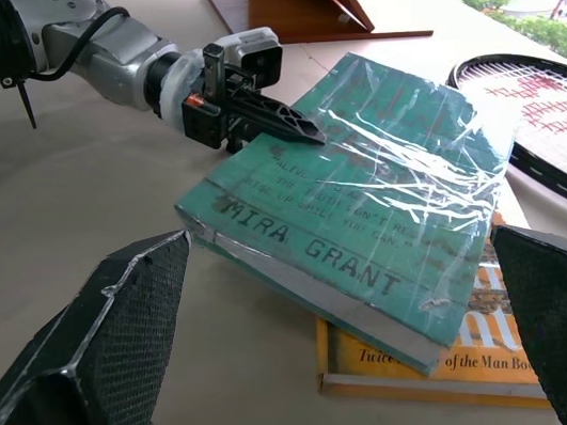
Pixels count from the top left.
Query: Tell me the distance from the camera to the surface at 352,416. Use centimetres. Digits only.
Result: 21.7
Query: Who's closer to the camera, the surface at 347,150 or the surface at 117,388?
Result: surface at 117,388
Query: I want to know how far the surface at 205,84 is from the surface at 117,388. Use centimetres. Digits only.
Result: 23.5
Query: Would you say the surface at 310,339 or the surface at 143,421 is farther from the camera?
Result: surface at 310,339
